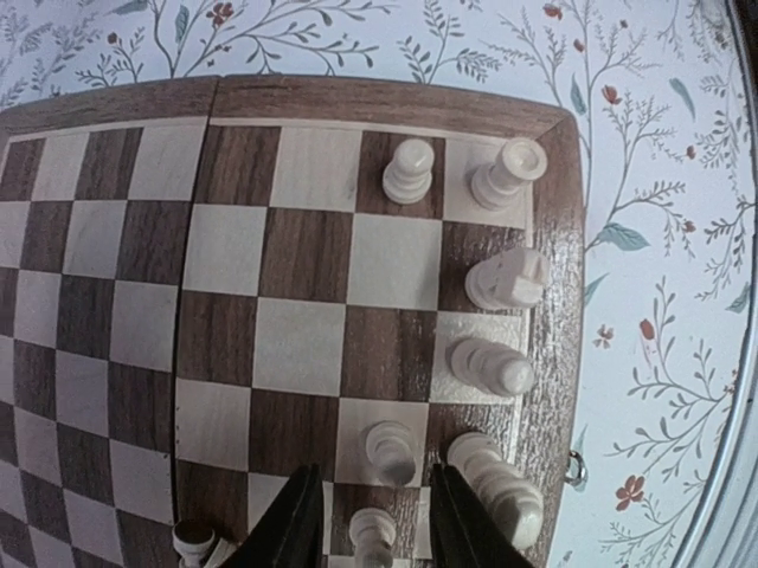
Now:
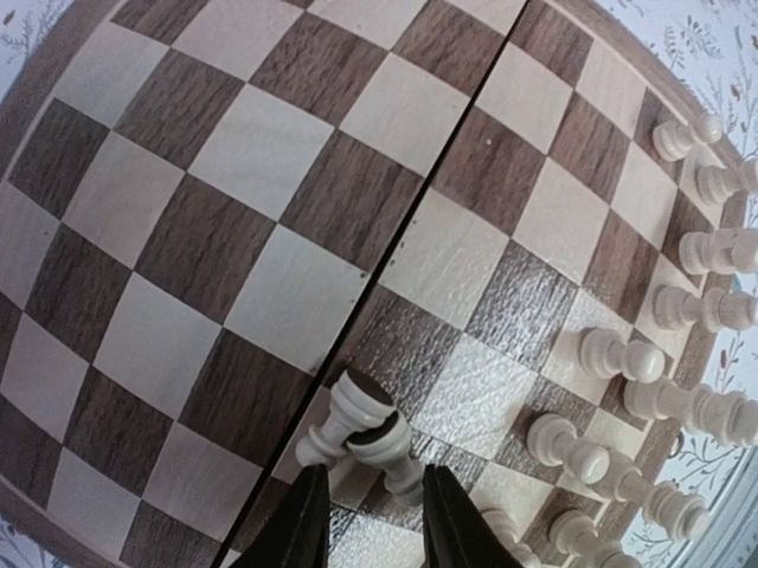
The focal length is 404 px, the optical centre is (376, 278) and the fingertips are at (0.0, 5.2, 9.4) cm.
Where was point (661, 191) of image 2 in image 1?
[415, 243]
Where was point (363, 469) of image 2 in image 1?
out of view
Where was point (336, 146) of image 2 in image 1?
[114, 373]
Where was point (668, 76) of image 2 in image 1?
[396, 92]
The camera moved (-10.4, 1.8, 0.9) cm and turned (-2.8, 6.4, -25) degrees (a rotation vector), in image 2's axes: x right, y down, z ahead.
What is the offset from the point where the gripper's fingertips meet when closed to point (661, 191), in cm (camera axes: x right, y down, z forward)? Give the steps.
Match in image 1: (415, 243)
Lens distortion: too large to triangulate
Depth ≈ 12.4 cm
Right of the camera ≈ 10.8 cm
Down from the camera ≈ -3.3 cm
Offset = (right, down, depth) - fingertips = (10.8, -3.3, 12.4) - (0.0, 5.2, 9.4) = (10.8, -8.5, 3.0) cm
Between the fingers? no
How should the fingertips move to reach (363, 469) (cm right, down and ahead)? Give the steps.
Match in image 1: out of view, so can't triangulate
Depth ≈ 10.5 cm
Right of the camera ≈ -0.3 cm
Down from the camera ≈ 5.4 cm
Offset = (right, down, depth) - fingertips = (-0.3, 5.4, 10.5) - (0.0, 5.2, 9.4) = (-0.3, 0.2, 1.1) cm
Between the fingers? maybe
